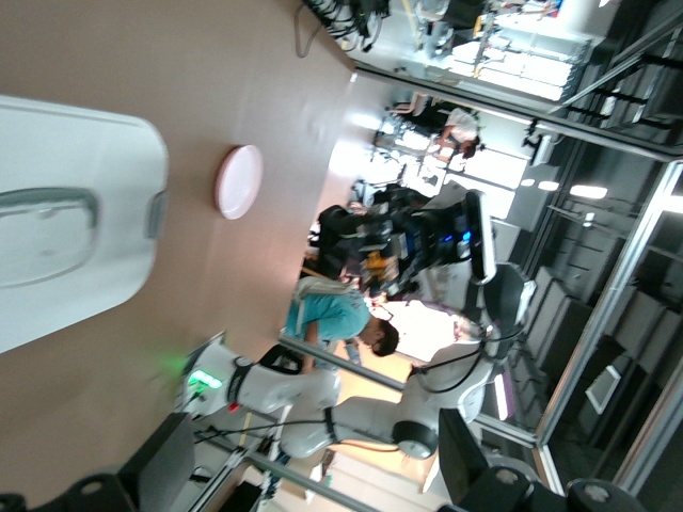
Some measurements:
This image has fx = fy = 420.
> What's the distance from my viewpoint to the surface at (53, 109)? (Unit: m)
0.37 m
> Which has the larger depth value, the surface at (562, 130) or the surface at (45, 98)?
The surface at (562, 130)
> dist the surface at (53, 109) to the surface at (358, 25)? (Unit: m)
1.21 m
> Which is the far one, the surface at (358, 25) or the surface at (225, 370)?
The surface at (358, 25)
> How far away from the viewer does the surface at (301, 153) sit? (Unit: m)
1.37 m
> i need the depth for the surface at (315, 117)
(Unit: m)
1.38 m
